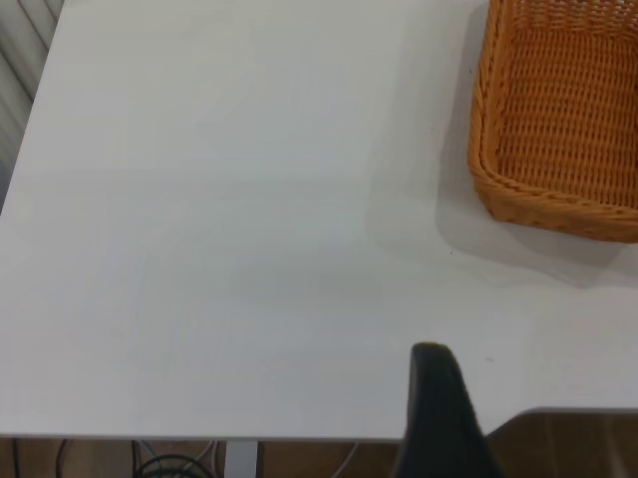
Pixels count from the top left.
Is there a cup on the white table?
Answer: No, there is no cup in view on the table.
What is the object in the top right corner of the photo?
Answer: A woven basket
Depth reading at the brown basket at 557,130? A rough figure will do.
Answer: 0.56 meters
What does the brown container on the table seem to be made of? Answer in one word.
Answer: Wicker
